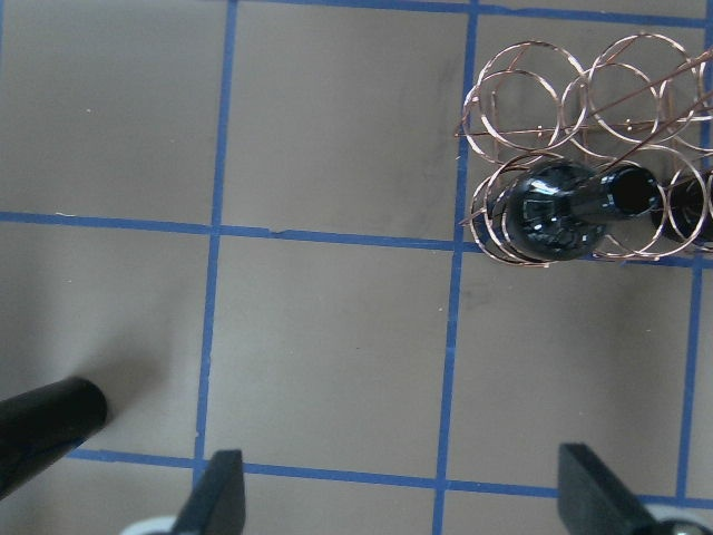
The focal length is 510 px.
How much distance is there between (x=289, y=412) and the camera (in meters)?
0.519

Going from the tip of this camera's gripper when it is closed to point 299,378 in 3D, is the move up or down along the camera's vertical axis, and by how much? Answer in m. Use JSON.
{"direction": "down", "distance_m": 0.055}

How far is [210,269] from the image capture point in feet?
1.709

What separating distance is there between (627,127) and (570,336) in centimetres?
21.4

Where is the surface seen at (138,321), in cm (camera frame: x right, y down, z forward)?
(-22.8, 5.8, 52.3)

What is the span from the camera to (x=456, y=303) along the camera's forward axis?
1.688 ft

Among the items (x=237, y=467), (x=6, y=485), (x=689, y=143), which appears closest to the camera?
(x=237, y=467)

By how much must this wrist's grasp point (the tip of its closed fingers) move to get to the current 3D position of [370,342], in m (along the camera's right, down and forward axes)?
(-0.004, 0.019, 0.357)

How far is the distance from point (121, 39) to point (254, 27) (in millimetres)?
136

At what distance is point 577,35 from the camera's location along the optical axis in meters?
0.511

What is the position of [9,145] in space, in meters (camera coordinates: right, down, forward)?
(-0.363, -0.122, 0.526)

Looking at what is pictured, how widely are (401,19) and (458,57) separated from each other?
6.9 centimetres

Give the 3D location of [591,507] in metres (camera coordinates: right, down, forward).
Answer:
(0.055, 0.059, 0.125)

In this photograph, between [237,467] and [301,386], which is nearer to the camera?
[237,467]

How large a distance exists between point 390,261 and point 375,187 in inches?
2.96

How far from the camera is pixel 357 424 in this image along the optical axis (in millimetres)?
518

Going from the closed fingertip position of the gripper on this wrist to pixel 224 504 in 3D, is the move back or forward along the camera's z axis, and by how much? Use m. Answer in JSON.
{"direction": "back", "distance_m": 0.035}

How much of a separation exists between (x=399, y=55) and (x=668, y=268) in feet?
1.121

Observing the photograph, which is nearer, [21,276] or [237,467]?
[237,467]

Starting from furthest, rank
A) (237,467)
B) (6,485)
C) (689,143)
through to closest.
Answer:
(689,143) > (6,485) > (237,467)

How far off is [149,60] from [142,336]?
0.918 ft

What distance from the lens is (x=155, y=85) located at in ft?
1.712

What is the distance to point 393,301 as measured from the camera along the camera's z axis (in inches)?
20.33

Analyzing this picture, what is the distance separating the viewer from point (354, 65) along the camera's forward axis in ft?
1.695

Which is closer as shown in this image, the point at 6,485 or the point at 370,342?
the point at 6,485

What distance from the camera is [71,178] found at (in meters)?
0.524

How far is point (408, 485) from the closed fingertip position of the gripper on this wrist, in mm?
394
